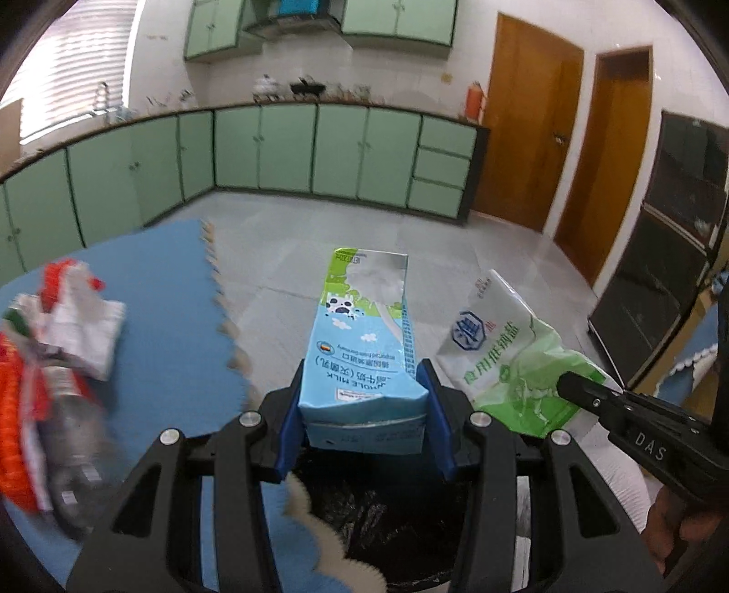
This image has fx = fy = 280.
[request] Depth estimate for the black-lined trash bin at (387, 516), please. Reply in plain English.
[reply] Seen from the camera, the black-lined trash bin at (387, 516) lies at a depth of 42.8 centimeters.
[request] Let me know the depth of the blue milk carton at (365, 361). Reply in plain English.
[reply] The blue milk carton at (365, 361) has a depth from the camera of 11.3 centimeters.
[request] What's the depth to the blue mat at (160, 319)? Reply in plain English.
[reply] The distance between the camera and the blue mat at (160, 319) comes out to 19.6 centimeters.
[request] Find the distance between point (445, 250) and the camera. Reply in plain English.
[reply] The camera sees point (445, 250) at a depth of 159.1 centimeters.
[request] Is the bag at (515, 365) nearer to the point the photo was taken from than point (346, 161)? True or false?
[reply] True
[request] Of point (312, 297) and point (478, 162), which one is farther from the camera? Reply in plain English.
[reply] Of point (478, 162) and point (312, 297), the more remote from the camera is point (478, 162).
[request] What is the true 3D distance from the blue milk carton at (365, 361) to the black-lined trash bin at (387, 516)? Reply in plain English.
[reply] Measured in 3D, the distance from the blue milk carton at (365, 361) to the black-lined trash bin at (387, 516) is 50.9 centimeters.
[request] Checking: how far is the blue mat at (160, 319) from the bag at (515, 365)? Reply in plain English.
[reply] The bag at (515, 365) lies at a distance from the blue mat at (160, 319) of about 29.2 centimeters.
